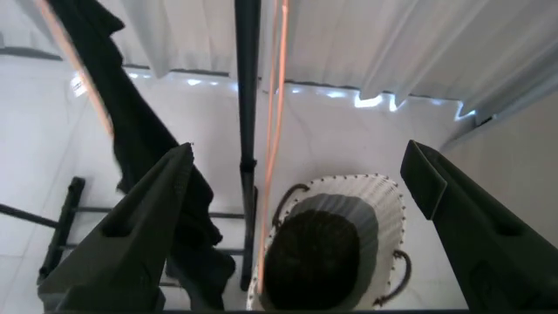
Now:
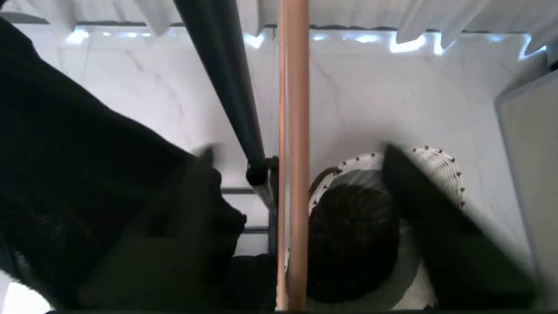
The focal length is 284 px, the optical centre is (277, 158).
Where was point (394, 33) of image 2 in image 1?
[357, 92]
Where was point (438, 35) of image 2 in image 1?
[393, 96]
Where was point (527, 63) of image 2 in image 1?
[461, 123]
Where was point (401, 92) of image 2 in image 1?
[363, 138]
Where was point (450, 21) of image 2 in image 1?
[400, 86]
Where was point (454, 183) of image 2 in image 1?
[397, 203]
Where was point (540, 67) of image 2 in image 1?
[470, 127]
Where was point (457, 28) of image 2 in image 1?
[405, 92]
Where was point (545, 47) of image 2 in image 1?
[474, 111]
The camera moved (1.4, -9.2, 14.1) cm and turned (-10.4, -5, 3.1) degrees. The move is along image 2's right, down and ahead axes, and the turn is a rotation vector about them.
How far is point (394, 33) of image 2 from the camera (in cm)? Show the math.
Match in image 1: (357, 92)
Lens distortion: small
Without the rotation = (357, 92) rotated by (10.4, 5, -3.1) degrees = (385, 26)
Parallax in x = 385 - 394 = -9 px, too small to triangulate
Estimated depth ~ 117.5 cm
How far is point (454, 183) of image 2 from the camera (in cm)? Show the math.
Match in image 1: (397, 203)
Lens distortion: small
Without the rotation = (397, 203) rotated by (10.4, 5, -3.1) degrees = (427, 144)
Parallax in y = 144 - 183 = -39 px
Pixels from centre = 144 - 158 = -14 px
Depth = (focal length * move down - pixels from centre * move ahead) / parallax = (284 * (-9.2) - (-14) * 14.1) / (-39) = (-2612.8 - (-197.4)) / (-39) = -2415.4 / (-39) = 61.9 cm
